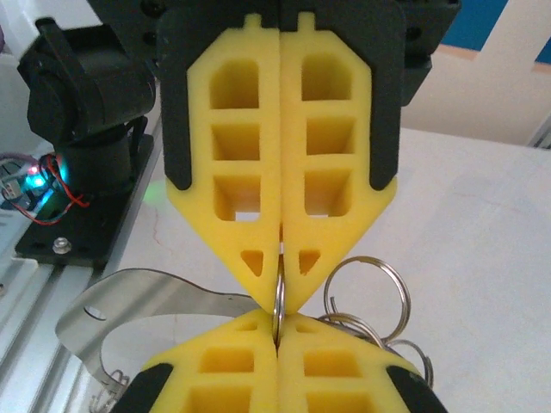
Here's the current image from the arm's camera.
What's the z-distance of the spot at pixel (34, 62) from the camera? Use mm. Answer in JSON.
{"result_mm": 237}
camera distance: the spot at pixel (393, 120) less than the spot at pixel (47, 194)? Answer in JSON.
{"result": true}
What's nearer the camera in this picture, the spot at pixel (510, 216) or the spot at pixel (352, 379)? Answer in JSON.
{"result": "spot at pixel (352, 379)"}
